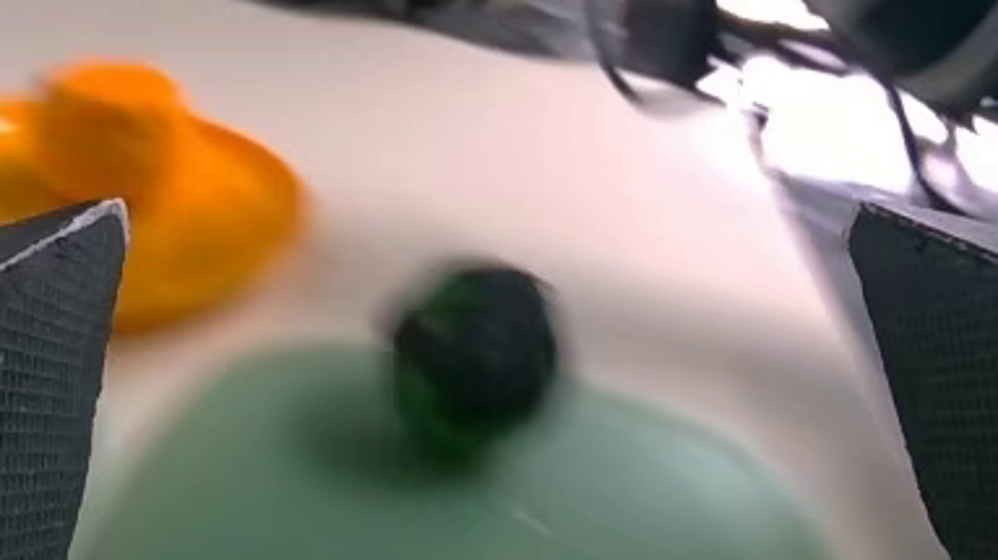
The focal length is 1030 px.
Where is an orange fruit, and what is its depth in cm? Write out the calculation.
Pixel: (113, 126)
Opposite edges: (37, 123), (181, 141)
Span in pixels = √((181 - 37)² + (141 - 123)²) = 145 px
Actual span ≈ 6.1 cm
Distance from the camera = focal length × actual span / span in pixels = 1030 × 6.1 / 145 = 43.3 cm
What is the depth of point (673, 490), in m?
0.326
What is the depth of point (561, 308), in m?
0.421
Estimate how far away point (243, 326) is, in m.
0.379
